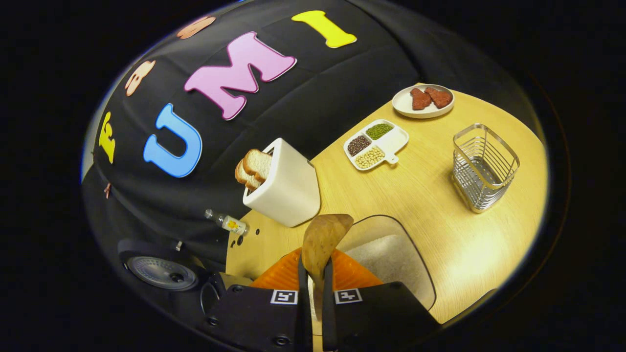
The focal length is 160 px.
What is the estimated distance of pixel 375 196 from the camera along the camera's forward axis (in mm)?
310

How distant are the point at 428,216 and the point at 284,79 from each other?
613mm

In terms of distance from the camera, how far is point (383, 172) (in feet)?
1.083

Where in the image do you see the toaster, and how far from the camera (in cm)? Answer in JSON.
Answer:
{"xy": [283, 188], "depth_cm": 31.7}

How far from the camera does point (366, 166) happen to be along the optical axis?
1.167 ft

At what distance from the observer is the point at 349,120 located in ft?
1.987

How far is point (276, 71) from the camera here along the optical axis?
41.6cm

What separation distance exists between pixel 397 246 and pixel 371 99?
648 millimetres

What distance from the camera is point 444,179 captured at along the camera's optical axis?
0.219 meters

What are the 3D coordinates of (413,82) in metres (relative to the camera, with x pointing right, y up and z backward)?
(0.535, 0.593, -0.550)

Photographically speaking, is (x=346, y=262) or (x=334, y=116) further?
(x=334, y=116)

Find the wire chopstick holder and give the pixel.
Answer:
(484, 166)

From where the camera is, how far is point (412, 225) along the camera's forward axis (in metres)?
0.222

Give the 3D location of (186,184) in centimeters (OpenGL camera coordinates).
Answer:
(-58.4, -2.2, -53.5)

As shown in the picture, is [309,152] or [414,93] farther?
[309,152]

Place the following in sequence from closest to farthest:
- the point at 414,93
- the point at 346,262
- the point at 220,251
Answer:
1. the point at 346,262
2. the point at 414,93
3. the point at 220,251

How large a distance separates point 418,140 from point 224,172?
0.685 metres

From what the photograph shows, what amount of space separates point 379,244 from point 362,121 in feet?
1.485

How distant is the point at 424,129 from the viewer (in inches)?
12.00
